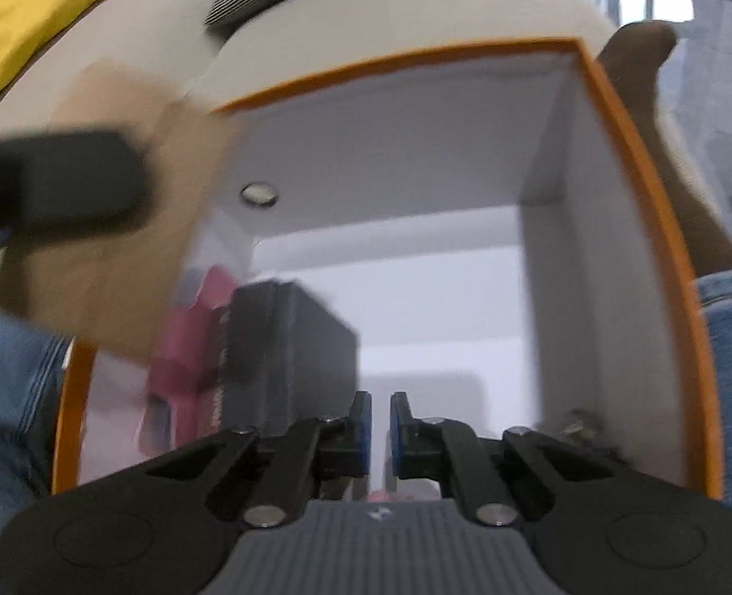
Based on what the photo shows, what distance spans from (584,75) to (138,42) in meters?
0.67

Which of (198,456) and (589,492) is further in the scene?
(198,456)

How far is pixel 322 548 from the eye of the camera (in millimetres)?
48

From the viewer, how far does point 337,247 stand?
257mm

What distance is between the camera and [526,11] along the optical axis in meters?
0.36

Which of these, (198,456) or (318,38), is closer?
(198,456)

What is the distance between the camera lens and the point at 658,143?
19.0 cm

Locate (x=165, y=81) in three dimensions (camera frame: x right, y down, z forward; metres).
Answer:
(-0.330, -0.351, 0.518)

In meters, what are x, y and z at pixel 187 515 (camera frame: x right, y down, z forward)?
(-0.029, 0.035, 0.052)

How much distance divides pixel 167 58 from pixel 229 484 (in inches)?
27.70

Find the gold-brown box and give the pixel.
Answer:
(125,237)

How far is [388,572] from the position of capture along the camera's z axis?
0.141 feet

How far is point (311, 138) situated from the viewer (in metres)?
0.20

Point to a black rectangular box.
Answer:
(294,353)

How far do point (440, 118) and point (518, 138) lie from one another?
0.04 meters

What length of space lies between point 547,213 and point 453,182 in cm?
6.3

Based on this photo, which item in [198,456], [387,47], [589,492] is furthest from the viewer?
[387,47]

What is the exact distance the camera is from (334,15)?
49.0 cm

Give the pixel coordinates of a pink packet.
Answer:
(188, 353)

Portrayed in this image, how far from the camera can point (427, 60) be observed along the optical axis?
0.524 feet
